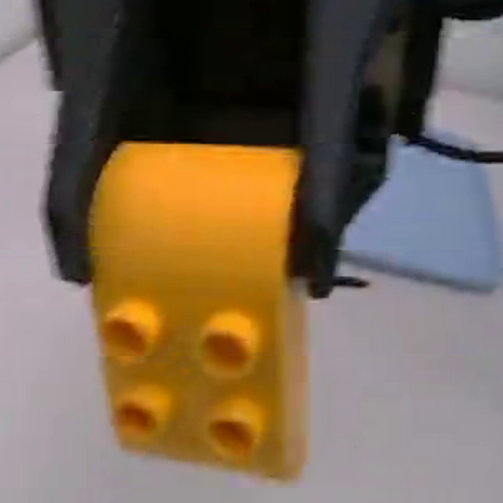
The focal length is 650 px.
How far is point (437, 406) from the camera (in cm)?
42.9
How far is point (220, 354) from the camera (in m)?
0.098
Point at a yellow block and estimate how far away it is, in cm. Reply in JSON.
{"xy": [199, 305], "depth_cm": 9.8}
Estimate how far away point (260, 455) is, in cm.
10.6
